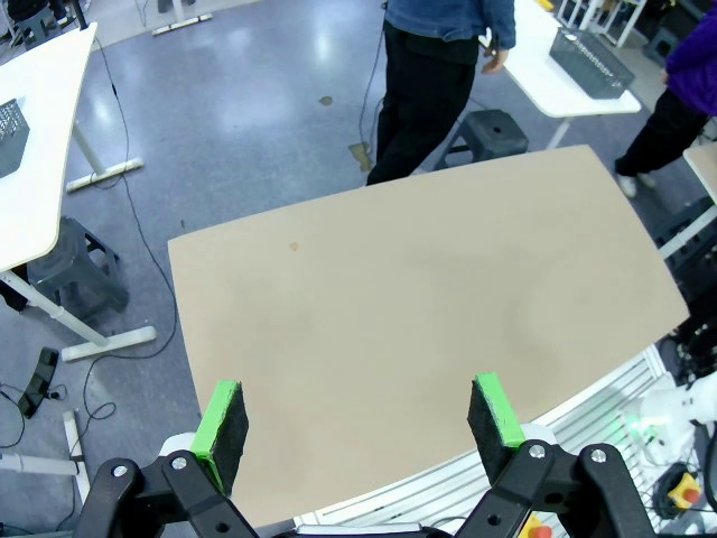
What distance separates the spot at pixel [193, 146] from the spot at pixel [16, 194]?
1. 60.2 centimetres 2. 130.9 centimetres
2
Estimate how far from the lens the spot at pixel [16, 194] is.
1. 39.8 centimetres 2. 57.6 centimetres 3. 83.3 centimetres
3
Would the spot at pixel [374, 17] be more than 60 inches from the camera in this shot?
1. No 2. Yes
2
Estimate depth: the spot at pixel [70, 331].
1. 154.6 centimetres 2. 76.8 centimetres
1
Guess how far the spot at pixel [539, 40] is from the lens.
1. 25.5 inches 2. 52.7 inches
2
